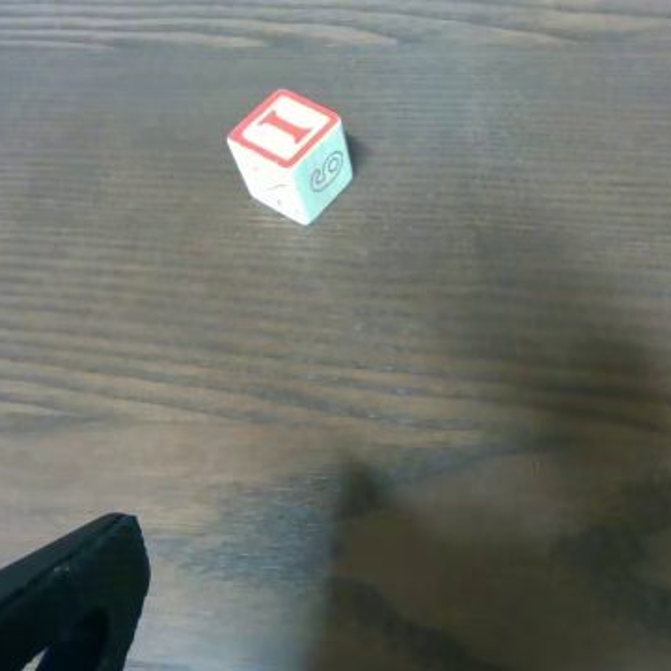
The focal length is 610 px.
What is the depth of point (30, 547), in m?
0.178
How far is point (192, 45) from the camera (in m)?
0.281
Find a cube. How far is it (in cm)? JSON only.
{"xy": [289, 150], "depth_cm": 20.4}
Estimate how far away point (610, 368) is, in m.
0.193
